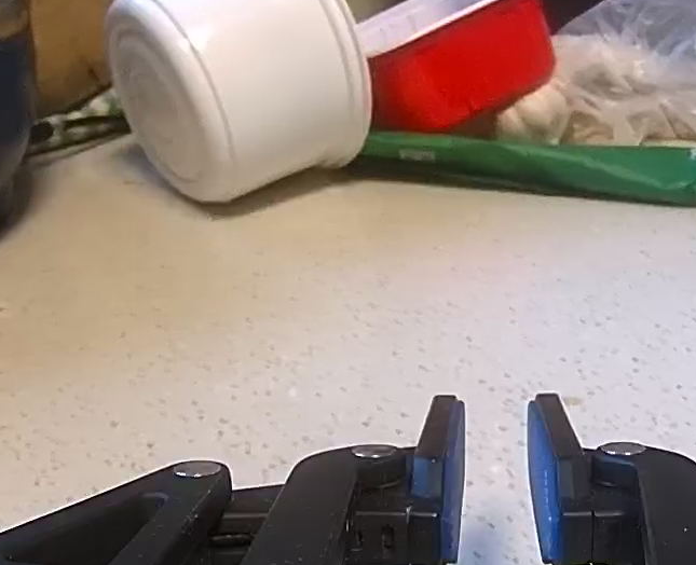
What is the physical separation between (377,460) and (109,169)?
0.40 m

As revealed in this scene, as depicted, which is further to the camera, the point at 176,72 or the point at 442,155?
the point at 442,155

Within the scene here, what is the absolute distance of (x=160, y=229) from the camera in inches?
15.54

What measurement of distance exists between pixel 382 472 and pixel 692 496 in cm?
4.0

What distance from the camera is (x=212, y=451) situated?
0.822ft

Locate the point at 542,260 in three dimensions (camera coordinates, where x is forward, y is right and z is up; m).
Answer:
(0.352, 0.086, 0.010)

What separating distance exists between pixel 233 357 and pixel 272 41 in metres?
0.15

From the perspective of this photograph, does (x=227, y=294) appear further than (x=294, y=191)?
No

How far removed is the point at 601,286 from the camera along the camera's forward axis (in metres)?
0.33

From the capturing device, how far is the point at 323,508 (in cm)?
9.0

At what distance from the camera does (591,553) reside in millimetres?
98

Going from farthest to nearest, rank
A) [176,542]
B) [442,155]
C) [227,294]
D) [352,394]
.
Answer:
[442,155] > [227,294] > [352,394] > [176,542]

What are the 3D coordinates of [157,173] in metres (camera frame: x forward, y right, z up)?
(0.461, -0.112, 0.062)

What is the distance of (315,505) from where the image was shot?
0.297ft

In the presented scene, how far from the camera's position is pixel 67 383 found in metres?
0.28

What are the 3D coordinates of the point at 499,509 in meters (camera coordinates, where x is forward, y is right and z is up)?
(0.222, 0.041, -0.065)

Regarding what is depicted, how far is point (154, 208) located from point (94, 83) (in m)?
0.15

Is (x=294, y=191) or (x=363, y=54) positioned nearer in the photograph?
(x=363, y=54)

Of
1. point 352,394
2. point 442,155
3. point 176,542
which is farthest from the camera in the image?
point 442,155

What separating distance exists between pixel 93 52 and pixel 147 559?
0.48m

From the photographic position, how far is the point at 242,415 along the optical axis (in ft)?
0.87

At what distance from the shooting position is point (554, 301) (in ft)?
1.05

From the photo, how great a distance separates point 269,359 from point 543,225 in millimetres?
161
